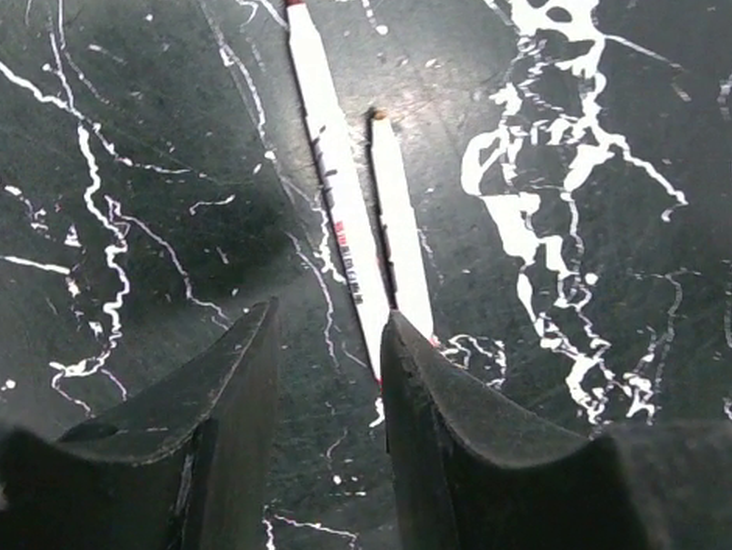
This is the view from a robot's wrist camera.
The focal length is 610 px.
camera proximity the spot at [61, 214] vs the spot at [544, 222]: The spot at [61, 214].
depth margin the spot at [327, 292] over the spot at [13, 100]: 0.049 meters.
nearer item, the spot at [262, 398] vs the spot at [670, 25]: The spot at [262, 398].
depth to the spot at [148, 236]: 0.175 meters.
the spot at [670, 25] → the spot at [327, 292] length: 0.138 meters.
real distance the spot at [13, 100] to the spot at [148, 236]: 0.050 meters.
